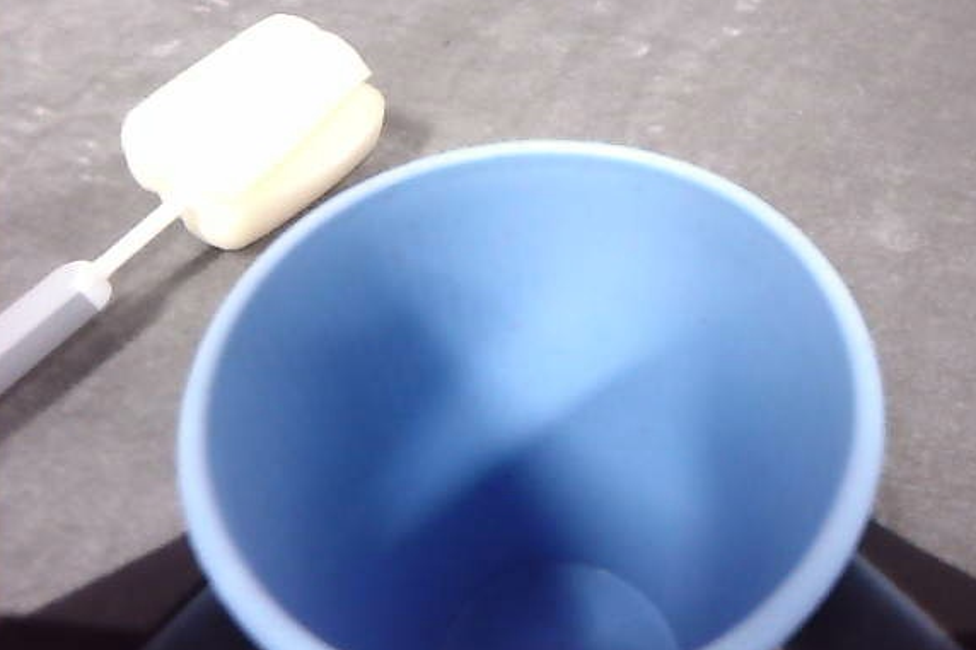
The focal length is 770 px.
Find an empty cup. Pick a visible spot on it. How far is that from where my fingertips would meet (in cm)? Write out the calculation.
Where the fingertips would meet: at (541, 473), depth: about 13.4 cm
Empty cup: at (529, 429), depth: about 14.0 cm
Ahead = object depth - fingertip depth = 14.0 - 13.4 = 0.6 cm
Right of the fingertips: about -0.2 cm
Down from the fingertips: about -0.7 cm
Distance = sqrt(ahead^2 + right^2 + down^2) = sqrt(0.6^2 + (-0.2)^2 + (-0.7)^2) = 0.9 cm
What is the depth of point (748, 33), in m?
0.345
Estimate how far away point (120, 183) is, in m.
0.284
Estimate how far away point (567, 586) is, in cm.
15.7
